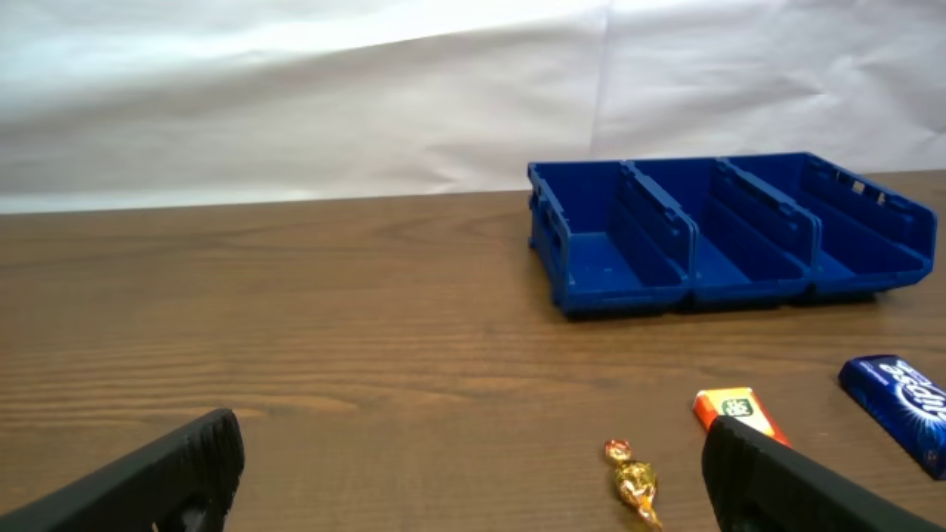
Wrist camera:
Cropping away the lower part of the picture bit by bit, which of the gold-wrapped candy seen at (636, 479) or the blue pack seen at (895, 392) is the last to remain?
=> the blue pack
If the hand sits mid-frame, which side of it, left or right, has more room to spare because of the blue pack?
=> left
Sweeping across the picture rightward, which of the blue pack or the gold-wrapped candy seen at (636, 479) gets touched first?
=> the gold-wrapped candy
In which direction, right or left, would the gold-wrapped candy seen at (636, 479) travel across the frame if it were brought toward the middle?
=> left
